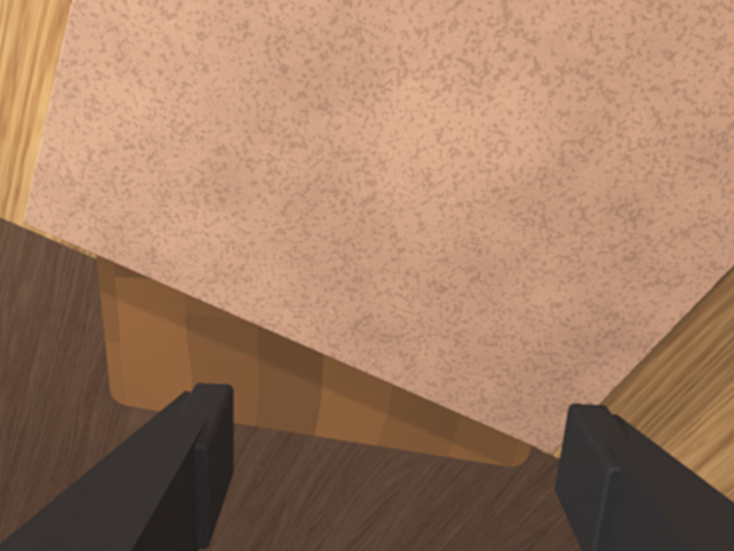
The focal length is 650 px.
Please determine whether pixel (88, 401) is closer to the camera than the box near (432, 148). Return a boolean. false
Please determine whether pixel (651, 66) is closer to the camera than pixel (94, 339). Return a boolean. true
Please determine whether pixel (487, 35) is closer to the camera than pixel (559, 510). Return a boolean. true
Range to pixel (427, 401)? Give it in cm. about 34.0 cm
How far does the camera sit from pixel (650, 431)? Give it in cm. about 34.3 cm
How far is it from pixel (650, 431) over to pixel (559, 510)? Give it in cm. about 109.4 cm
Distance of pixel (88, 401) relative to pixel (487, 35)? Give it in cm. about 126.3 cm
